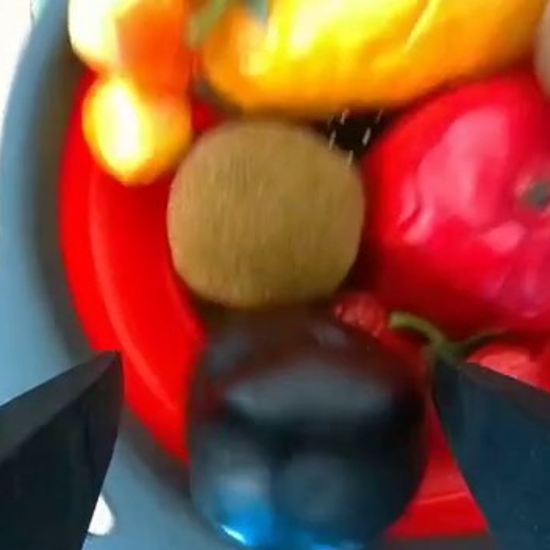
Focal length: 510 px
### In the real world, how wide is the kiwi? Answer in mm.
53

### The red apple at (x=503, y=197) is how far from the kiwi at (x=264, y=213)? Answer in mm.
58

